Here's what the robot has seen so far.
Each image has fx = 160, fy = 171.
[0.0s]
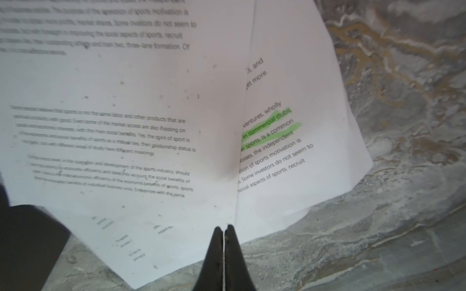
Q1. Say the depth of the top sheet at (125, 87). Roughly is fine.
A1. 4 inches

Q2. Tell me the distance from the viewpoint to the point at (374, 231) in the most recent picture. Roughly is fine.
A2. 5 inches

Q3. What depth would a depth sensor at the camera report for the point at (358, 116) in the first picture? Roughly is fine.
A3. 4 inches

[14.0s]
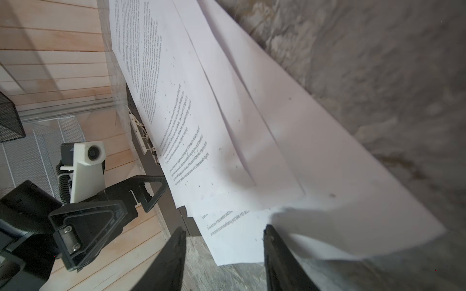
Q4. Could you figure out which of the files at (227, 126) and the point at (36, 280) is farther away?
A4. The point at (36, 280)

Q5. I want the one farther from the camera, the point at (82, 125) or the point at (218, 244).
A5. The point at (82, 125)

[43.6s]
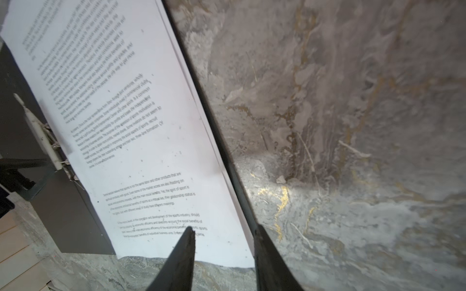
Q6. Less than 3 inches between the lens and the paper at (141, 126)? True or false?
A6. False

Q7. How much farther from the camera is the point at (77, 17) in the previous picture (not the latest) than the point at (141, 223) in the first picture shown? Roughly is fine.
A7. 9 inches

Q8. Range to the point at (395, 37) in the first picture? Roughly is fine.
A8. 3 inches

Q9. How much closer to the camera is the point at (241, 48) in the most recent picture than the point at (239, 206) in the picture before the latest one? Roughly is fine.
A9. 1 inch

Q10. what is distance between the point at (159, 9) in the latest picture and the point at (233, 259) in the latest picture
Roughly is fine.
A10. 8 inches

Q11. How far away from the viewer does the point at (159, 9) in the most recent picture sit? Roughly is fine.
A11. 4 inches

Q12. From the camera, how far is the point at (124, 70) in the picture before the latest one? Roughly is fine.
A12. 11 inches

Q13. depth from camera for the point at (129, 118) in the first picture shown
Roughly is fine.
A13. 5 inches

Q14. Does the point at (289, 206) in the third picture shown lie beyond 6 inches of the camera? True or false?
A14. False

